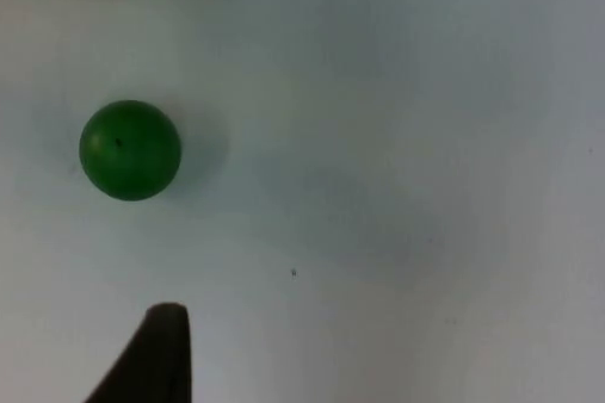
The green ball located at column 130, row 149 appears at a camera distance of 30.7 centimetres.
The true width of the green ball located at column 130, row 149 is 4.5 centimetres.
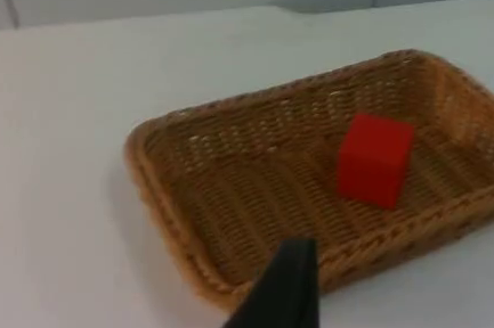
The basket located at column 274, row 99 appears at a camera distance of 58.5 centimetres.
The true width of the cube located at column 375, row 161 is 5.1 centimetres.
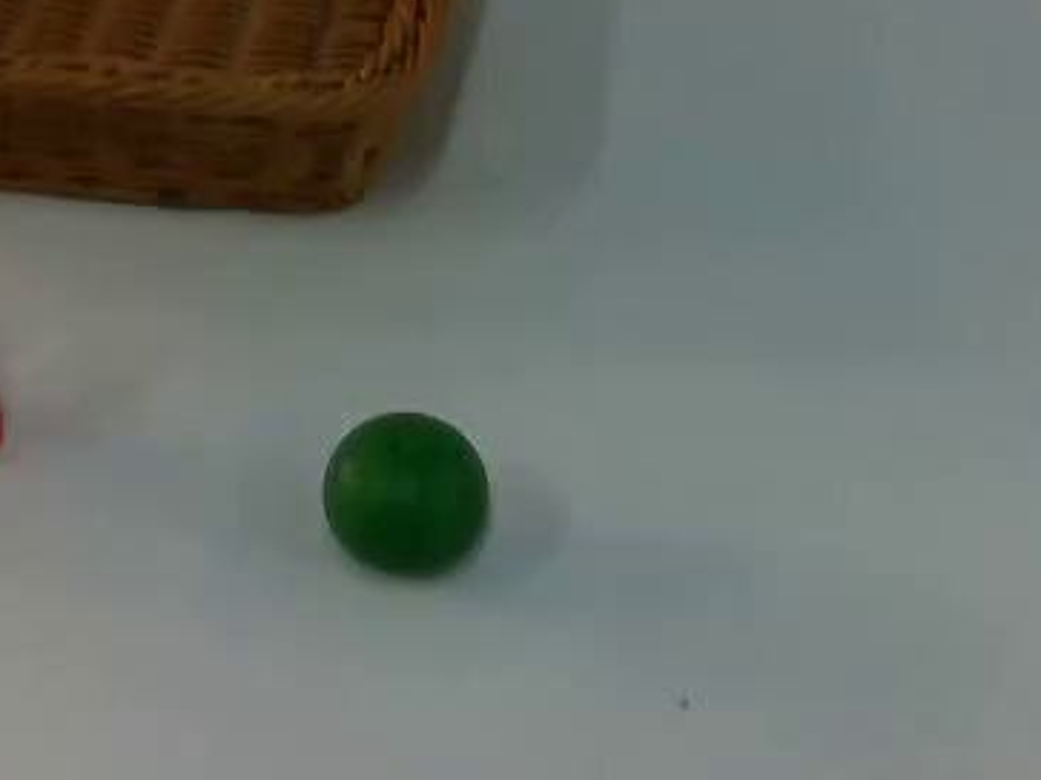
The ball located at column 405, row 497 appears at a camera distance of 44.7 centimetres.
The true width of the ball located at column 405, row 497 is 4.2 centimetres.
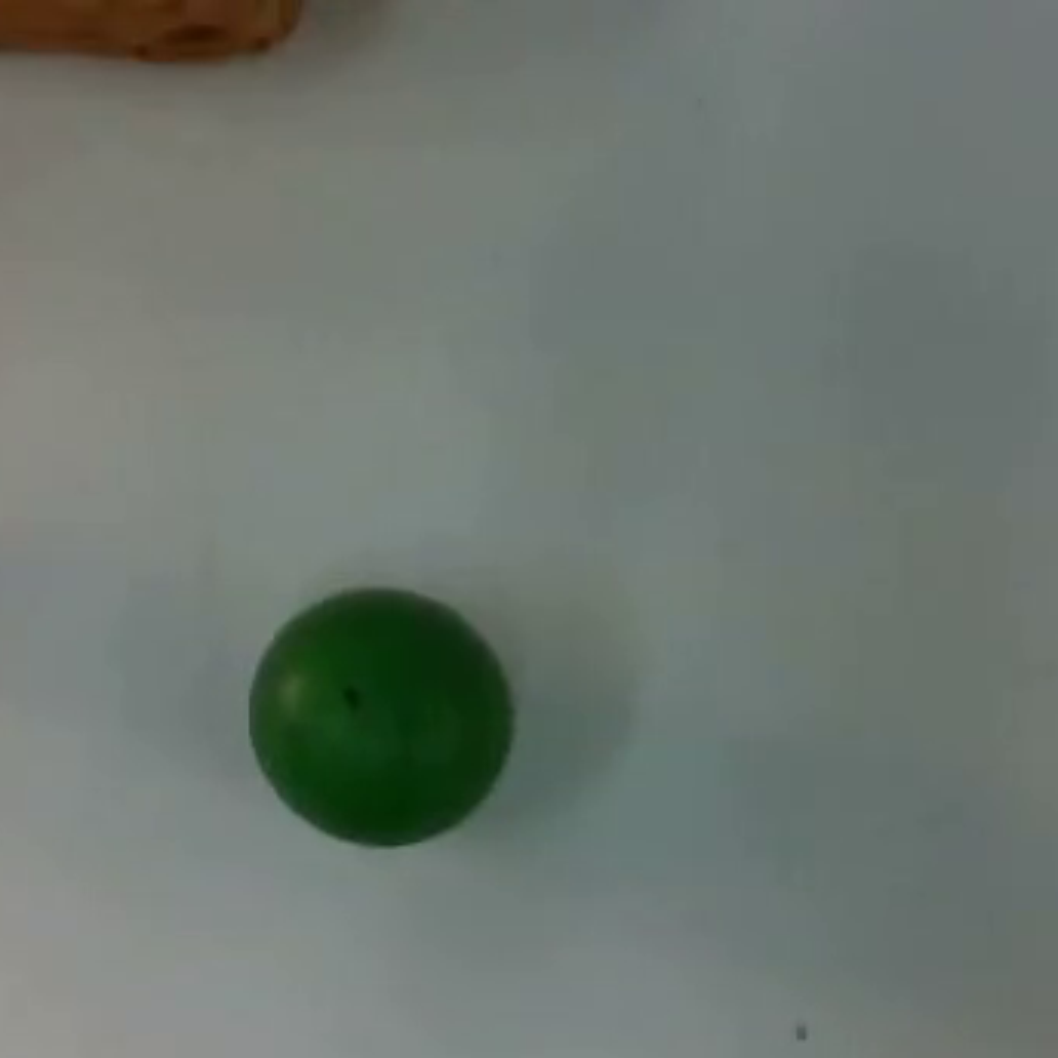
The green ball located at column 379, row 718 appears at a camera distance of 30.7 centimetres.
